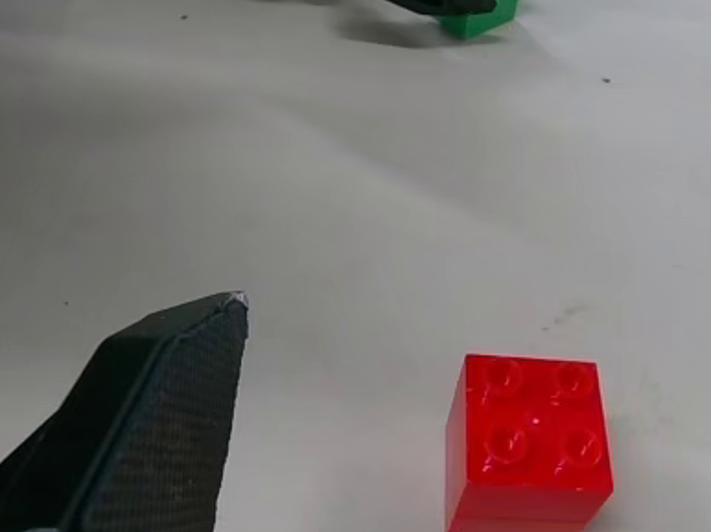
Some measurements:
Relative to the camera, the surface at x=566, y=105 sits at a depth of 28.0 cm.
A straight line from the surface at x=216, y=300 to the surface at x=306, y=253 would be 13.6 cm long.
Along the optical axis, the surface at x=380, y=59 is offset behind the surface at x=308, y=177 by 4.1 cm.
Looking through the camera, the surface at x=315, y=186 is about 24.8 cm away.
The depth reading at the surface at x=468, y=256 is 23.3 cm.
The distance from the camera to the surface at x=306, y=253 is 23.1 cm.
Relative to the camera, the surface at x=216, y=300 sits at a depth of 9.5 cm.
